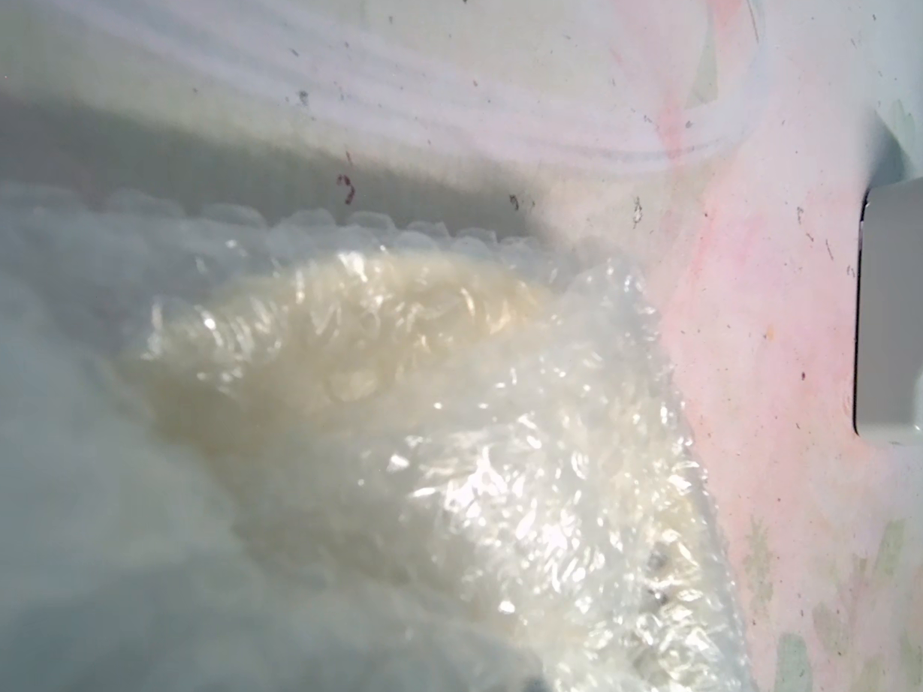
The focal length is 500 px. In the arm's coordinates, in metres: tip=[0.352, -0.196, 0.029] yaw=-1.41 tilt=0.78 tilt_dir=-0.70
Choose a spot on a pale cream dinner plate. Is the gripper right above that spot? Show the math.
Pale cream dinner plate: at (345, 338)
Going straight down, the gripper lands at: (446, 635)
Offset right in the image ≈ -0.022 m
Offset up in the image ≈ 0.058 m
Image right, in the arm's axes = (cos(yaw), sin(yaw)) = (cos(-1.41), sin(-1.41)) = (0.160, -0.987)
Image up, in the arm's axes = (-sin(yaw), cos(yaw)) = (0.987, 0.160)
Move = offset right × image right + offset up × image up = -0.022 × (0.160, -0.987) + 0.058 × (0.987, 0.160) = (0.054, 0.031) m
Target = tip + move = (0.352, -0.196) + (0.054, 0.031) = (0.406, -0.165) m
Distance to move = √(0.054² + 0.031²) = 0.062 m
Lined up (within 0.02 m)? 0.062 ≥ 0.02, so no
